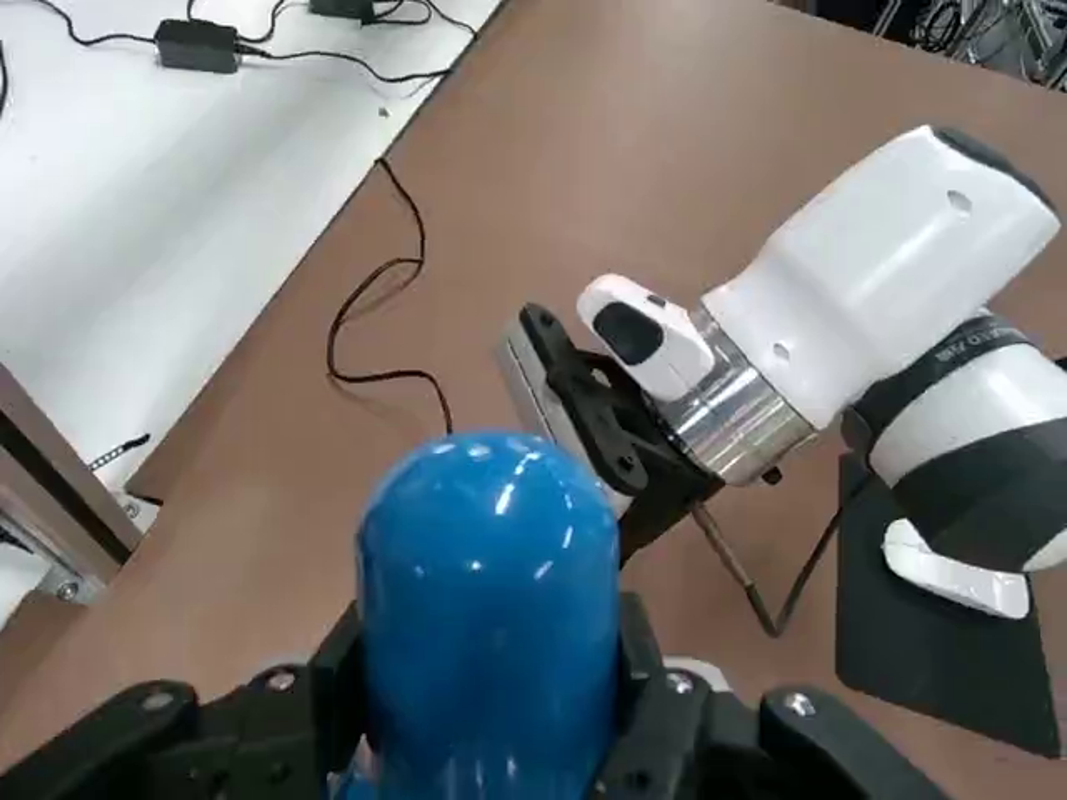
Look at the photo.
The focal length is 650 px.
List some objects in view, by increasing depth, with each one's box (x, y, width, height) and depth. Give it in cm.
black mat: [835, 482, 229, 276]; 47.4 cm
black power adapter: [155, 18, 85, 55]; 76.2 cm

